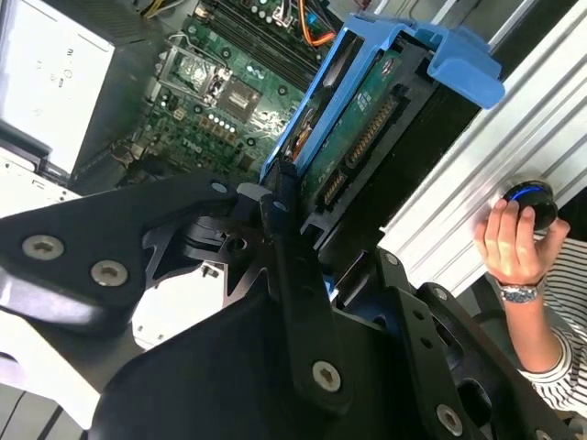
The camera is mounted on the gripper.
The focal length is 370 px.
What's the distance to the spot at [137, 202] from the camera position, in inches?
approximately 3.5in
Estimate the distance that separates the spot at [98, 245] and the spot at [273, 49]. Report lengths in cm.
approximately 37.7cm
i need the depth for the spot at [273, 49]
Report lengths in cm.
approximately 39.7cm
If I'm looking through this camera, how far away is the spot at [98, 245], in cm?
approximately 7.1cm
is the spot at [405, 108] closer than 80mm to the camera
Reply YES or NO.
NO
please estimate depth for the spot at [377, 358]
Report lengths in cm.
approximately 8.1cm
